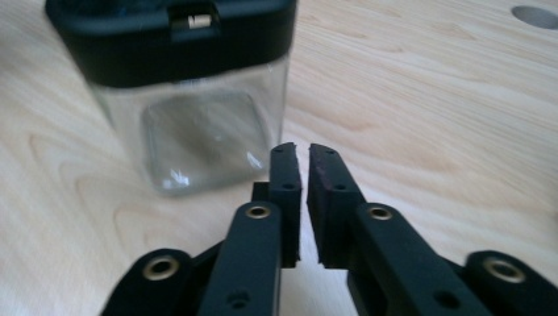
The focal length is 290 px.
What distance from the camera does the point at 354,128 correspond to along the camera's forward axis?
17.6cm

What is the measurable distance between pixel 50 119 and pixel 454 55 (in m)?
0.293

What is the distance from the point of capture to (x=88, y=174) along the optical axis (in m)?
0.145

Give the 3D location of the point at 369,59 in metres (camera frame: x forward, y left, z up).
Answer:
(0.223, -0.071, 0.077)

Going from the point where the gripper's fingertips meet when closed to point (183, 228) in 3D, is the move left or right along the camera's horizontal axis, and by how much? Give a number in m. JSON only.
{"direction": "left", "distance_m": 0.052}

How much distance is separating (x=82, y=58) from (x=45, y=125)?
0.366ft

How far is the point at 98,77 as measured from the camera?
88 mm

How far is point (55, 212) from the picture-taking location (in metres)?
0.132

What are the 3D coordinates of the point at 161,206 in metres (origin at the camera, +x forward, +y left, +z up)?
(0.137, 0.056, -0.023)

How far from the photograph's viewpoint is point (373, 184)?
151 millimetres

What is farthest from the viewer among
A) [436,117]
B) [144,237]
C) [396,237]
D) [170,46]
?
[436,117]

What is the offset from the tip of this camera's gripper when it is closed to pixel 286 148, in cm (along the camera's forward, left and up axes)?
(-1.1, 0.6, 1.0)

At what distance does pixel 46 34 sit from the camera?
0.221 meters

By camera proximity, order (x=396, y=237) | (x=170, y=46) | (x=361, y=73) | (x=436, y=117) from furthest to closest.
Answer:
(x=361, y=73)
(x=436, y=117)
(x=170, y=46)
(x=396, y=237)

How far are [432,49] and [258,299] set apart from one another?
0.259 meters

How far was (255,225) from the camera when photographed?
0.067 m

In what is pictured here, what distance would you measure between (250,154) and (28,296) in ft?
0.360

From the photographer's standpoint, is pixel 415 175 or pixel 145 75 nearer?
pixel 145 75

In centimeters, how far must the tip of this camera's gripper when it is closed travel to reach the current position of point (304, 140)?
5.8

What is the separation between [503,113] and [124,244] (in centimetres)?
24.0

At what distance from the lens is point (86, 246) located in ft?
0.404

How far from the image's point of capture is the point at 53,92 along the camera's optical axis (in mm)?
181

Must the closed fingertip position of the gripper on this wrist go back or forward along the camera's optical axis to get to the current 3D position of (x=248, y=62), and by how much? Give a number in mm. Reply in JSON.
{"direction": "back", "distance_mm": 20}

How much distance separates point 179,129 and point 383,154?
0.117m

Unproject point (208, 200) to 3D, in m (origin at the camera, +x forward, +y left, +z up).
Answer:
(0.140, 0.034, -0.021)

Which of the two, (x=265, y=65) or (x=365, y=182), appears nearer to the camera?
(x=265, y=65)
